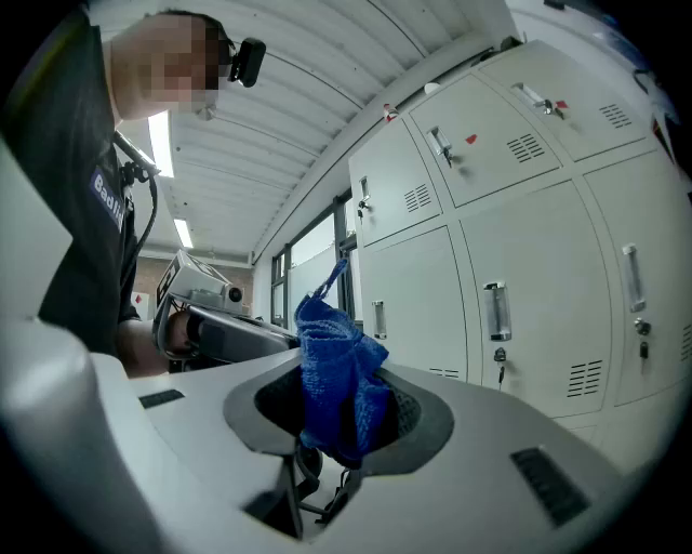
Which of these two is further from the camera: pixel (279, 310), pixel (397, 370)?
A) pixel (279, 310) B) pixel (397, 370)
A
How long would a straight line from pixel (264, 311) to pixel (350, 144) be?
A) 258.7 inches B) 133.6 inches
B
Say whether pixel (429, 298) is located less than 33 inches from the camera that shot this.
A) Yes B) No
A
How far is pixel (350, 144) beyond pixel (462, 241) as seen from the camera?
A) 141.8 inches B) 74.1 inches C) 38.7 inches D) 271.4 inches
C
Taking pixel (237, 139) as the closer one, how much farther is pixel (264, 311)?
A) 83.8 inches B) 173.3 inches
A
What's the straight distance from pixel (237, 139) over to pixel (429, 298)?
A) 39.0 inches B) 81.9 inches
B
